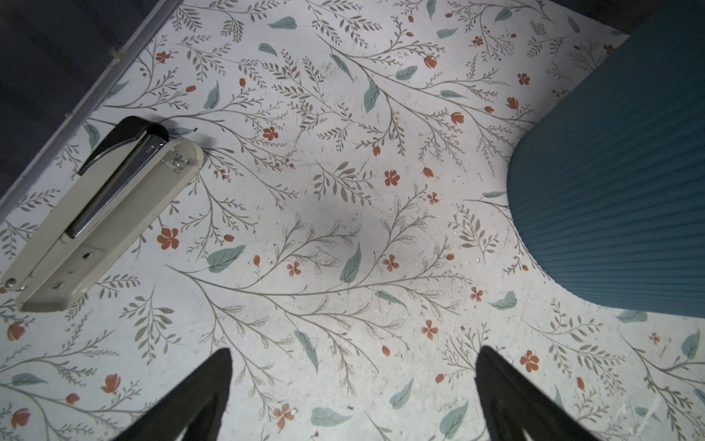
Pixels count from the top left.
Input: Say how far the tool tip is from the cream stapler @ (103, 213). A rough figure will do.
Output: 0.21 m
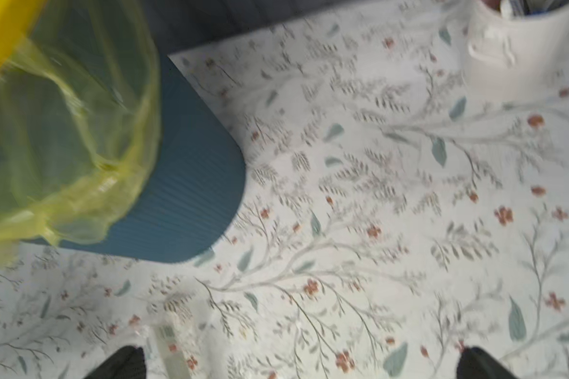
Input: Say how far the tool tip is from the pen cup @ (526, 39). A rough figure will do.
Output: 0.32 m
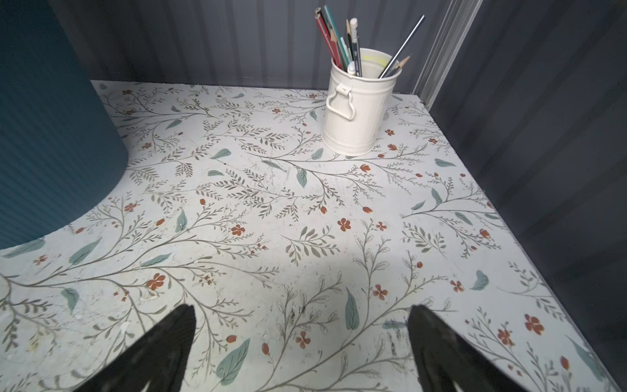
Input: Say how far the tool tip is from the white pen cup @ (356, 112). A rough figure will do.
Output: 0.26 m
